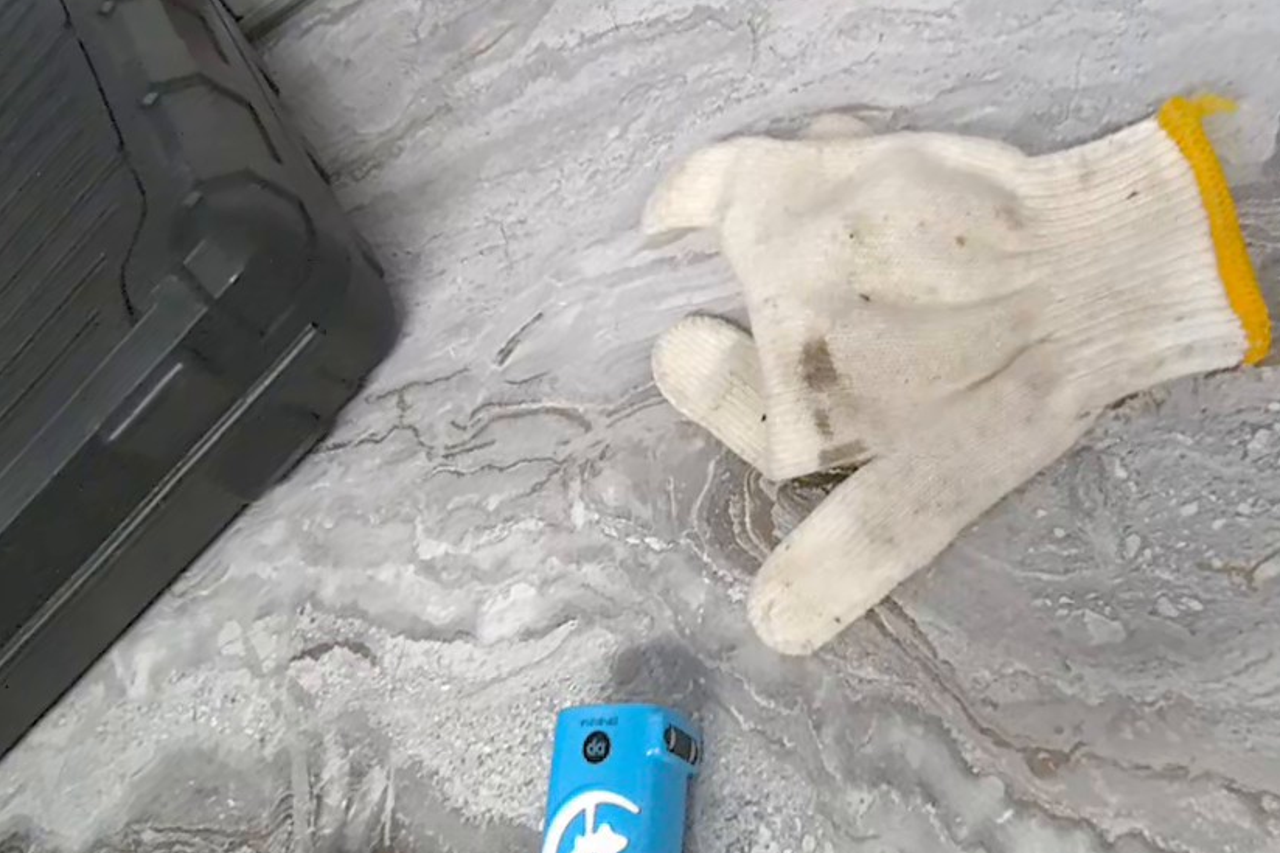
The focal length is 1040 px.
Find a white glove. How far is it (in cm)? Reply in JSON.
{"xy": [977, 289], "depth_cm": 27.9}
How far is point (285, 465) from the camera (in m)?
0.385
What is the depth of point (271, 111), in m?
0.401
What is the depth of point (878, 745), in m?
0.277
